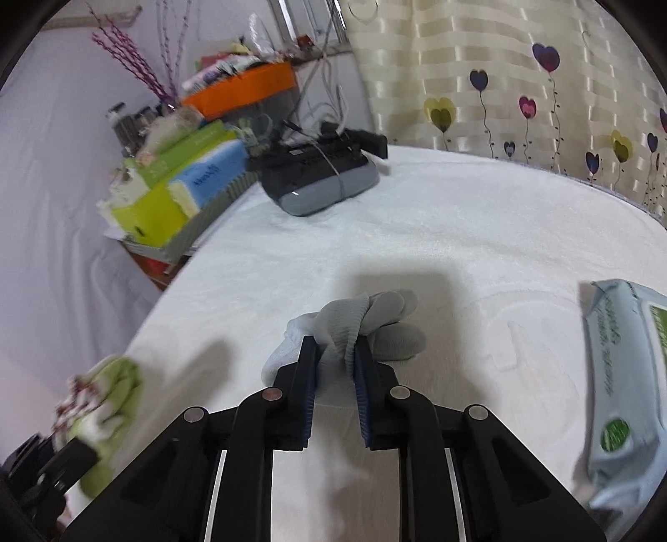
From the look of it, the point at 492,101 is 32.4 cm from the camera.
The z-distance from the camera to the point at 212,98 is 43.2 cm.
In camera coordinates, the point at 130,292 has a depth of 80.0 cm.
The estimated depth of the point at 279,329 from the camera is 20.0 cm.
